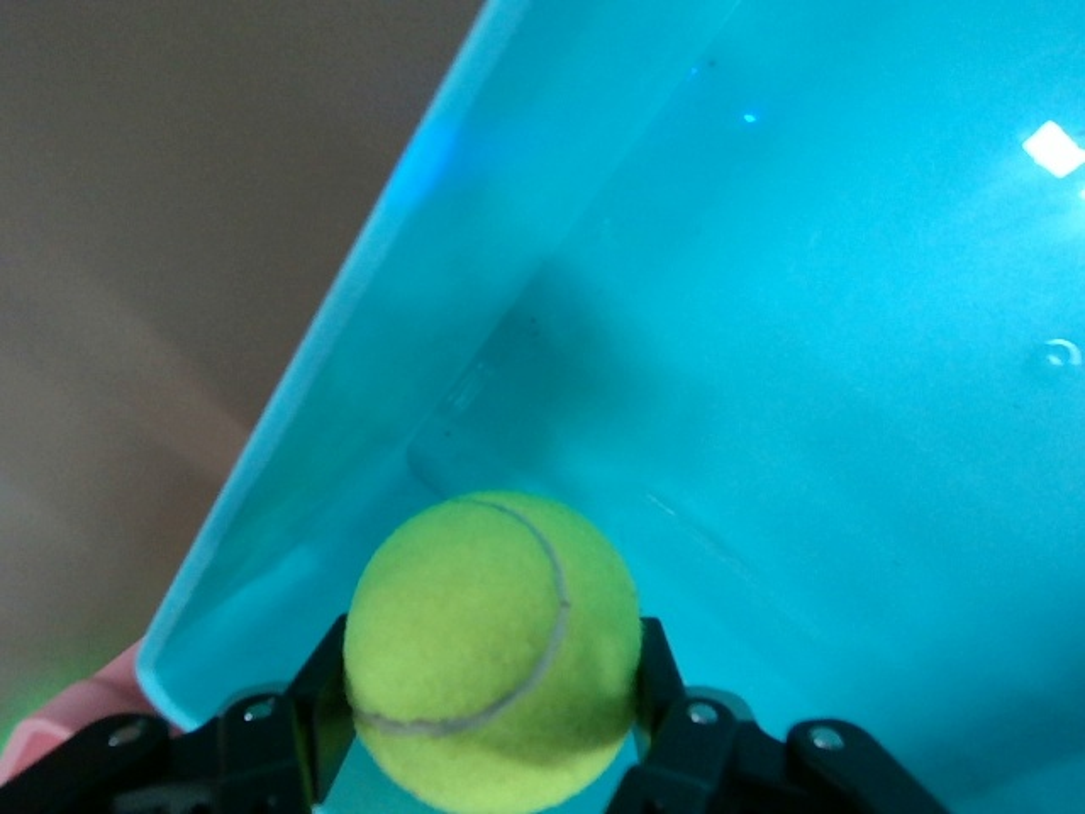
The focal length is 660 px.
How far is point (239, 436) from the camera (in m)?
0.237
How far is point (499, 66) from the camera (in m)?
0.071
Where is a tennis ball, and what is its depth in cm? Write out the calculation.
Location: (492, 645)
Opposite edges: (344, 652), (639, 652)
Size in pixels = 639 - 344 = 295 px
Physical size ≈ 5.9 cm
Depth = focal length · physical size / size in pixels = 660 · 5.9 / 295 = 13.2 cm
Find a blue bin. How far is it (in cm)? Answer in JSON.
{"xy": [717, 275], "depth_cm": 16.7}
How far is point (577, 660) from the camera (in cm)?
12.2
